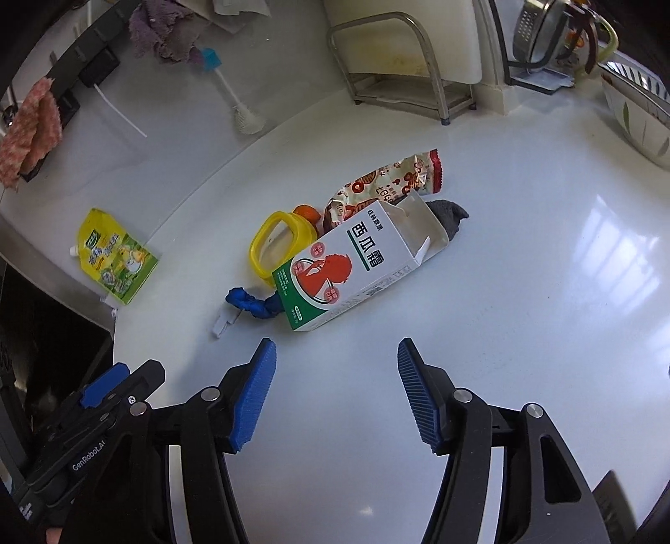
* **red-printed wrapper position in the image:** 389,179
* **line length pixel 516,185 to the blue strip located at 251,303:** 272 mm.
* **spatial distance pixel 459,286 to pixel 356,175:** 181 mm.
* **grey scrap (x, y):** 448,215
